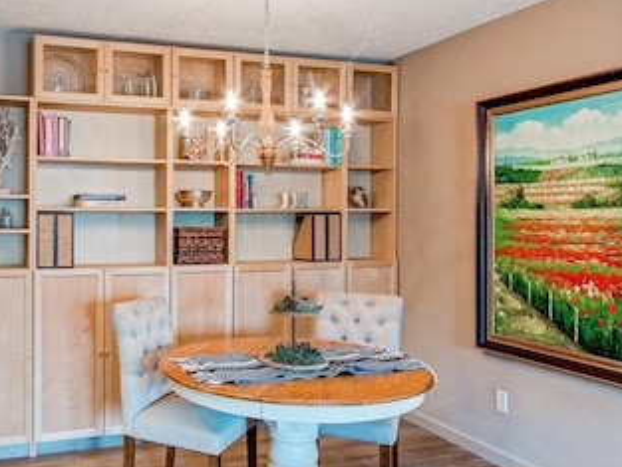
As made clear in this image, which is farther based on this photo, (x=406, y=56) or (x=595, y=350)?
(x=406, y=56)

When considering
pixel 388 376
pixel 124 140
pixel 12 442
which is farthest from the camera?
pixel 124 140

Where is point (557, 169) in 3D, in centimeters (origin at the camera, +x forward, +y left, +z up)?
(335, -117, 32)

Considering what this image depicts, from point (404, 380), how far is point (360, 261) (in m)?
1.87

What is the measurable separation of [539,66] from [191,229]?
82.3 inches

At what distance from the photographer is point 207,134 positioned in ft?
12.5

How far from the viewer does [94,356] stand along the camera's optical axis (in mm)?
3422

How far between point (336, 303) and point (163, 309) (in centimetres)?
97

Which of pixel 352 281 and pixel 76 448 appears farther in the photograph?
pixel 352 281

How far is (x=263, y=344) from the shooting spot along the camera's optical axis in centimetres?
306

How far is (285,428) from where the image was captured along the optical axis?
2.48 metres

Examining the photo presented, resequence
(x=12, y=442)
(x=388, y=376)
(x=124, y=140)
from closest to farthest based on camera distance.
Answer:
1. (x=388, y=376)
2. (x=12, y=442)
3. (x=124, y=140)

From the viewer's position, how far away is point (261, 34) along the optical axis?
3.65 meters

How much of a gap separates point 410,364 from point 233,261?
4.84 feet

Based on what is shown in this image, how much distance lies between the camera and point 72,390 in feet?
11.0

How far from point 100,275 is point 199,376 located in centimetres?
134

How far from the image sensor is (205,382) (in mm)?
2298

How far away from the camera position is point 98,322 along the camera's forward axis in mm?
3416

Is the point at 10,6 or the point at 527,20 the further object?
the point at 527,20

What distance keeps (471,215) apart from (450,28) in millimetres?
1094

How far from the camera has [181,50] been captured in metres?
3.65

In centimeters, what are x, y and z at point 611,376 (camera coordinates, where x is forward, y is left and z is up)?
(312, -131, -65)

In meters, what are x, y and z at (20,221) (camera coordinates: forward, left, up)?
(3.47, 1.77, 0.07)
